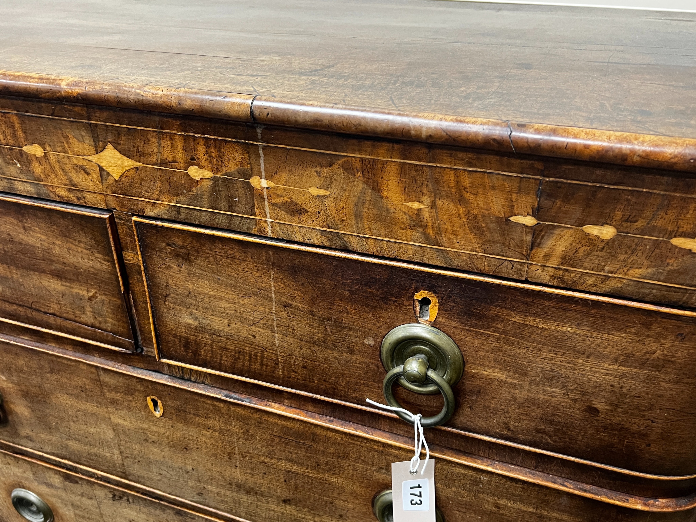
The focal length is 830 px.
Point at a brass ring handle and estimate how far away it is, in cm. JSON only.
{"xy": [428, 377], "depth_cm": 54.0}
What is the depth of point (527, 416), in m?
0.549
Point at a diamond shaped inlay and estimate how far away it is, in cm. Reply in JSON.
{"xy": [113, 161], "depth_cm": 56.5}
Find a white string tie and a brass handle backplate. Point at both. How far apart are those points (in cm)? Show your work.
White string tie: pixel (416, 436), depth: about 56.9 cm
Brass handle backplate: pixel (422, 366), depth: about 53.5 cm
Gap in the image plane: about 5.2 cm
Depth gap = 56.9 - 53.5 = 3.4 cm
Distance = sqrt(gap in the image plane^2 + depth gap^2) = sqrt(5.2^2 + 3.4^2) = 6.2 cm
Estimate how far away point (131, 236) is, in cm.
59.4
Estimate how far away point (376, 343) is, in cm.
56.3
